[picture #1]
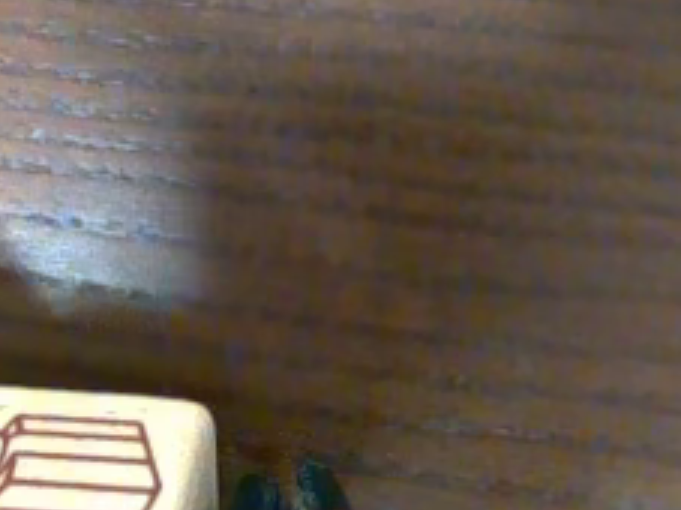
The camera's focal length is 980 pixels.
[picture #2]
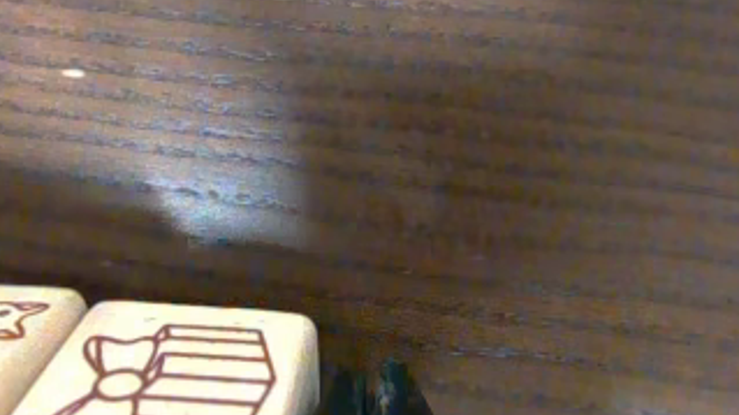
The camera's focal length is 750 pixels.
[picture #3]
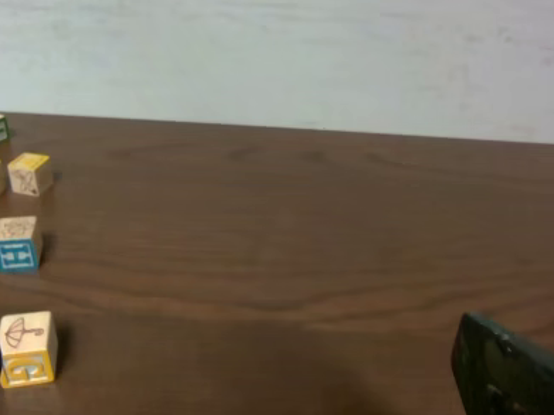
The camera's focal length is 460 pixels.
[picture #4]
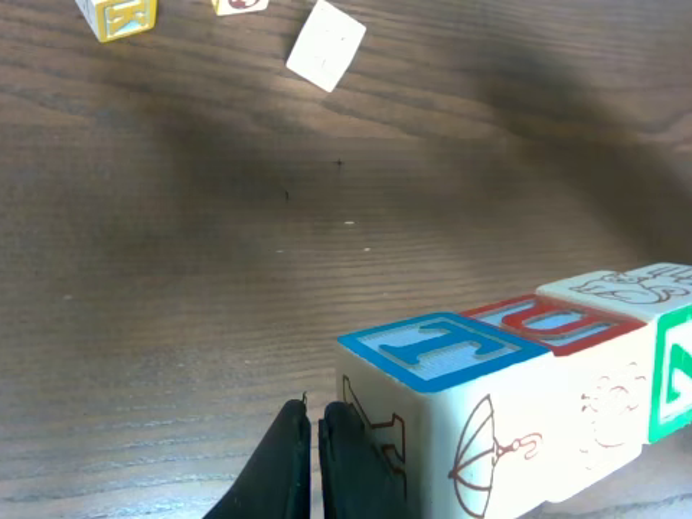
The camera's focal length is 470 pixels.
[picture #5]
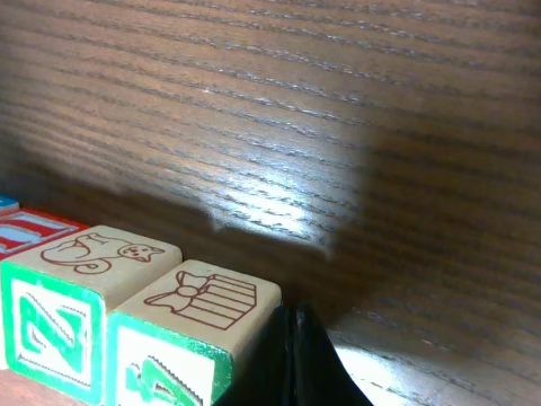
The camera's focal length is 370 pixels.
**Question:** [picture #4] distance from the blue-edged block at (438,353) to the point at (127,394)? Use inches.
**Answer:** The actual distance between the blue-edged block at (438,353) and the point at (127,394) is close to 6.6 inches.

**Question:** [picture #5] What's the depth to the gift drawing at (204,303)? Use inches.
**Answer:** Measured from the camera, the gift drawing at (204,303) is 3.4 inches away.

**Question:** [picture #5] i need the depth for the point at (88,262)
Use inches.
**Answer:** Looking through the camera, the point at (88,262) is about 3.7 inches away.

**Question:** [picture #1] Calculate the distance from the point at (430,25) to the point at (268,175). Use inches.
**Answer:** The distance separating the point at (430,25) and the point at (268,175) is roughly 0.9 inches.

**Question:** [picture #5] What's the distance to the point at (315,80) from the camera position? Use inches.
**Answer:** In camera coordinates, the point at (315,80) has a depth of 3.3 inches.

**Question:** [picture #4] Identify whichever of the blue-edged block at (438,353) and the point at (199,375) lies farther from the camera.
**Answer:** Comparing how far the blue-edged block at (438,353) and the point at (199,375) are from the camera, the farther is the point at (199,375).

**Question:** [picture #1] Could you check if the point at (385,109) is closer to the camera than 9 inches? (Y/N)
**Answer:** Y

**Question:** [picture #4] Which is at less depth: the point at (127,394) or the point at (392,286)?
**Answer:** Between the point at (127,394) and the point at (392,286), the one closer to the camera is the point at (127,394).

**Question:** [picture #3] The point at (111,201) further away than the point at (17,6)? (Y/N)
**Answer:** N

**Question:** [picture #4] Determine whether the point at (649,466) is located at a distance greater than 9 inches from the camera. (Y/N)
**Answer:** Y

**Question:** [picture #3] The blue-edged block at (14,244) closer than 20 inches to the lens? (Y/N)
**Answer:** Y

